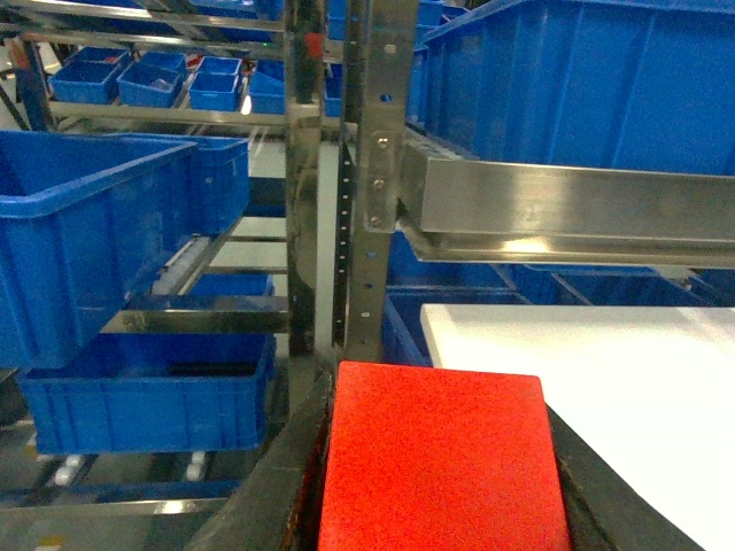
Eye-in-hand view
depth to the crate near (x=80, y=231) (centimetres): 45.1
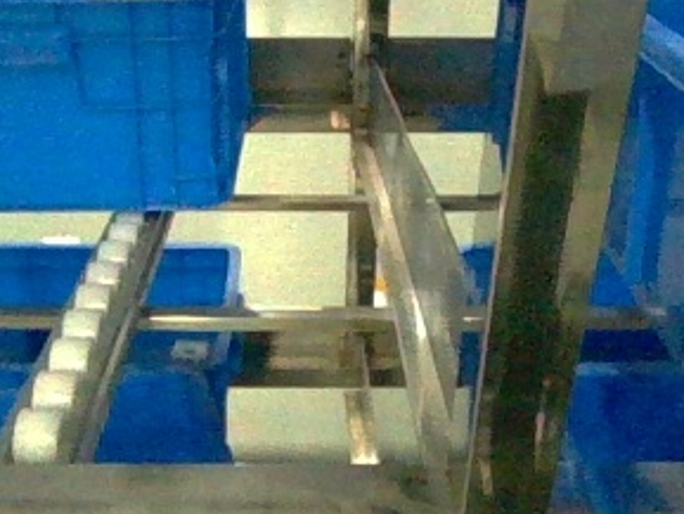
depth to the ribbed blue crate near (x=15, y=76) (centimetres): 67.0
